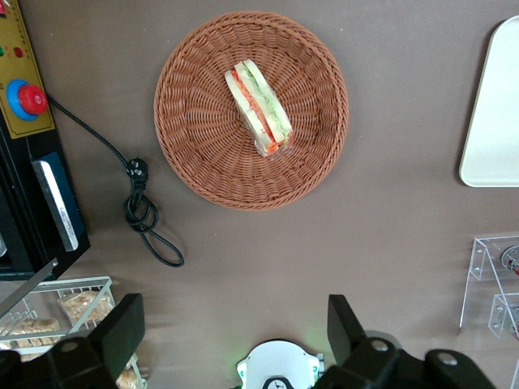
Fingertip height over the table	40.7 centimetres
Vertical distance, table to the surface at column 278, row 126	11.7 centimetres
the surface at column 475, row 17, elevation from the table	0.0 centimetres
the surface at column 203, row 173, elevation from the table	3.1 centimetres
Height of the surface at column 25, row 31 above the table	1.9 centimetres
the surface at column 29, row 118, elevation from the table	7.7 centimetres
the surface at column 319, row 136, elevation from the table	2.2 centimetres
